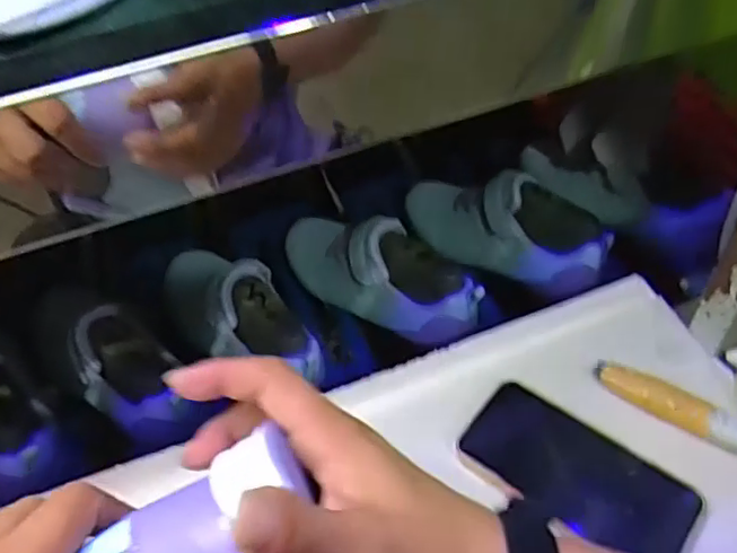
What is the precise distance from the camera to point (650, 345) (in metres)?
0.534

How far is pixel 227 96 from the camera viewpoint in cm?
51.1

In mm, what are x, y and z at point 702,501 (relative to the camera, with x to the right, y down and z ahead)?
(233, 157, 454)

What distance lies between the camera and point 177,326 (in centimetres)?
67.6

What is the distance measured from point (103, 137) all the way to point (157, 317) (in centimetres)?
24.2

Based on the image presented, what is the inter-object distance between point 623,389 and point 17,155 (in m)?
0.489

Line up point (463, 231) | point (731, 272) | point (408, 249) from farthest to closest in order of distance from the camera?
1. point (463, 231)
2. point (408, 249)
3. point (731, 272)

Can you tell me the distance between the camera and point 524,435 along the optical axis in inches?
19.44

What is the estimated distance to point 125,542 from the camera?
10.02 inches

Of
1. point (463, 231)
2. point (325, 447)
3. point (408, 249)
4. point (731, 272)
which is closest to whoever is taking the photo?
point (325, 447)

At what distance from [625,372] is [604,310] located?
0.061 metres

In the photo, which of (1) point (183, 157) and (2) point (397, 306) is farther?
(2) point (397, 306)

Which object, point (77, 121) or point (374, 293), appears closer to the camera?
point (77, 121)

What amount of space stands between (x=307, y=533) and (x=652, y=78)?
1.925 feet

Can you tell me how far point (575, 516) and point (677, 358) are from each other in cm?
16.8

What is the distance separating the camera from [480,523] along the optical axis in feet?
0.829

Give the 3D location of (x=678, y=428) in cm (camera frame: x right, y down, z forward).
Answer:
(23.4, 11.4, 49.1)

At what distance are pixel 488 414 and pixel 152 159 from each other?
0.321 meters

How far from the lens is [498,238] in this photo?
684 millimetres

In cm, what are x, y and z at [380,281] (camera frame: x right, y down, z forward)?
(1.2, 0.5, 63.9)

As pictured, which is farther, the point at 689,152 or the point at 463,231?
the point at 463,231

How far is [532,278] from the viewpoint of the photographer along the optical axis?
661 mm

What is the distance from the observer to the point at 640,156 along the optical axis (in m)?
0.678
